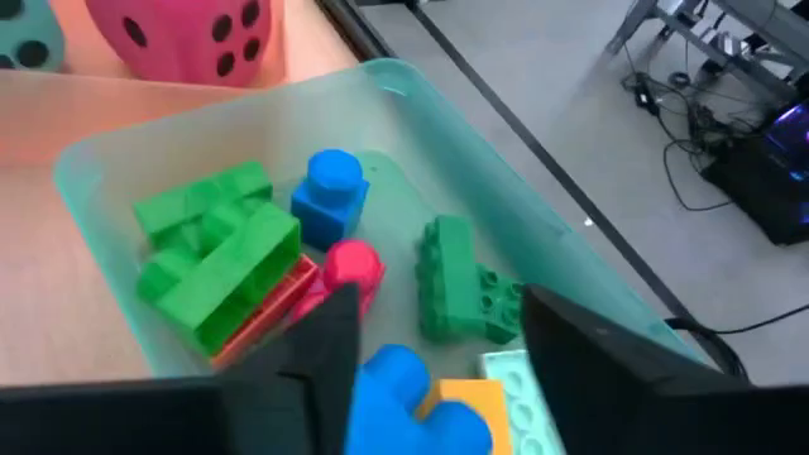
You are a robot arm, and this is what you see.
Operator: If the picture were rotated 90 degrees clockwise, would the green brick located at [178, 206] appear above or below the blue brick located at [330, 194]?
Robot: above
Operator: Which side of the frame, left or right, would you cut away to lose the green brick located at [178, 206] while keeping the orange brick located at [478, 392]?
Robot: left
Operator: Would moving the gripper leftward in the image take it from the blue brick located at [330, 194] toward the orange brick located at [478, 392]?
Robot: no
